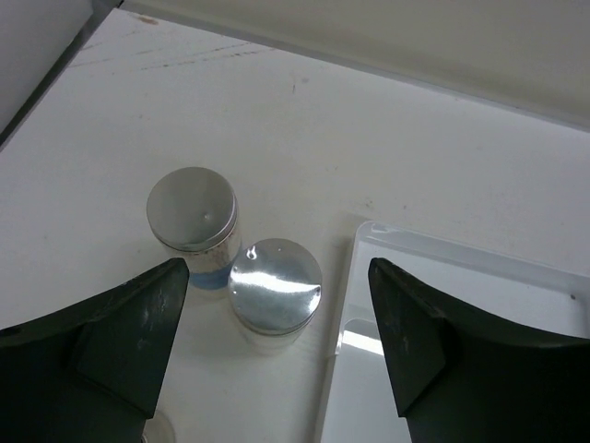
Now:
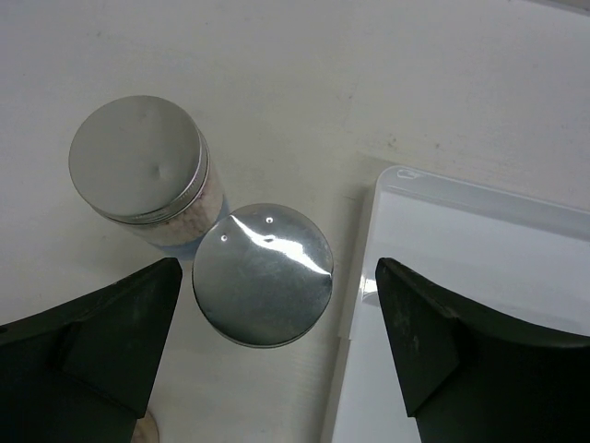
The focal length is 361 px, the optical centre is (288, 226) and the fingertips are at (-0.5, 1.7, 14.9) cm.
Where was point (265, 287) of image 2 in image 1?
[276, 292]
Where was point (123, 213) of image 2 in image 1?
[178, 241]
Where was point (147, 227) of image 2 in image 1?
[192, 254]
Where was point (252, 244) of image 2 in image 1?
[269, 263]
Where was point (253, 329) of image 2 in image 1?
[268, 320]
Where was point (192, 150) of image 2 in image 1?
[228, 205]
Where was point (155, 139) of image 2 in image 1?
[203, 196]
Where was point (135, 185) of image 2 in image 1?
[188, 224]
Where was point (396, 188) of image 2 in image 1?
[372, 238]
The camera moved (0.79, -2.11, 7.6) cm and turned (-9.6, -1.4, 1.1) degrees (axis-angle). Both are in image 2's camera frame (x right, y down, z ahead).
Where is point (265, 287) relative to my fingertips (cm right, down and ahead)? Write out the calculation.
Match in image 1: (276, 292)
Lens distortion: small
Without the rotation = (276, 292) rotated by (9.6, 1.4, -1.1) degrees = (286, 231)
Shift in y = 231 - 287 = -56 px
Pixels from centre = 231 - 226 = 5 px
Depth = (focal length × move down - pixels from centre × move ahead) / shift = (361 × (-2.11) - 5 × 7.6) / (-56) = (-761.71 - 38) / (-56) = -799.71 / (-56) = 14.3 cm
Right of the camera = (x - centre x) × depth / focal length = (265 - 288) × 14.3 / 361 = -0.9 cm
Down from the camera = (y - centre y) × depth / focal length = (287 - 226) × 14.3 / 361 = 2.4 cm
Offset = (right, down, depth) - fingertips = (-0.9, 2.4, 14.3) - (-0.5, 1.7, 14.9) = (-0.4, 0.7, -0.6) cm
Is that point where the fingertips would close? yes
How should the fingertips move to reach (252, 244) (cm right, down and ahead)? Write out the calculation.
Match in image 1: (269, 263)
Lens distortion: small
Without the rotation = (269, 263) rotated by (9.6, 1.4, -1.1) degrees = (278, 203)
Shift in y = 203 - 244 = -41 px
Pixels from centre = 203 - 226 = -23 px
Depth = (focal length × move down - pixels from centre × move ahead) / shift = (361 × (-2.11) - (-23) × 7.6) / (-41) = (-761.71 - (-174.8)) / (-41) = -586.91 / (-41) = 14.3 cm
Right of the camera = (x - centre x) × depth / focal length = (252 - 288) × 14.3 / 361 = -1.4 cm
Down from the camera = (y - centre y) × depth / focal length = (244 - 226) × 14.3 / 361 = 0.7 cm
Offset = (right, down, depth) - fingertips = (-1.4, 0.7, 14.3) - (-0.5, 1.7, 14.9) = (-0.9, -1.0, -0.6) cm
Is that point where the fingertips would close? maybe
